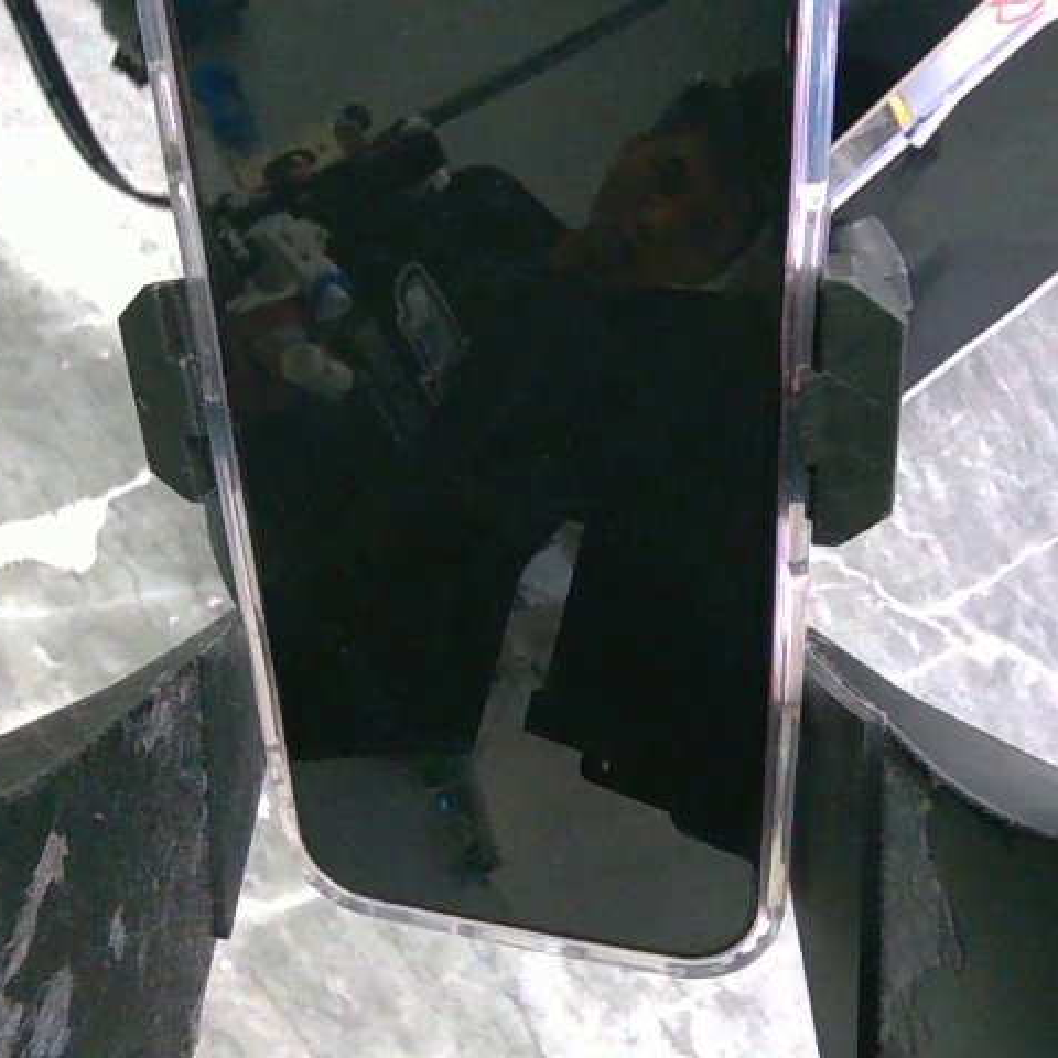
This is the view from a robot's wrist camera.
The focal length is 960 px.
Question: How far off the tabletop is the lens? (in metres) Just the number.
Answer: 0.251

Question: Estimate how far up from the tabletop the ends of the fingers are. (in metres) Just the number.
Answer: 0.124

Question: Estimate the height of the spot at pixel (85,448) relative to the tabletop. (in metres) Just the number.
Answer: 0.000

